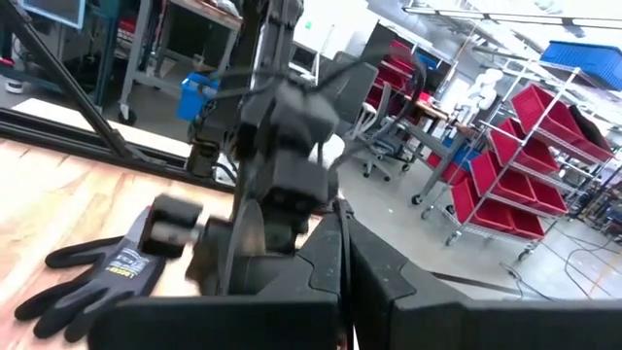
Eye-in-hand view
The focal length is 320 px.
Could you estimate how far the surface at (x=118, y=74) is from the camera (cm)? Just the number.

247.9

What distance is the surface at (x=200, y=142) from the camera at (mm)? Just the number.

606

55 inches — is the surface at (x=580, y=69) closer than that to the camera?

no

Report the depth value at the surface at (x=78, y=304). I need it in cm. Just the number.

32.4

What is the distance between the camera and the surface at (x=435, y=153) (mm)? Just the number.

3552

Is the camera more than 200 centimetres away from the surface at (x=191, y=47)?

yes

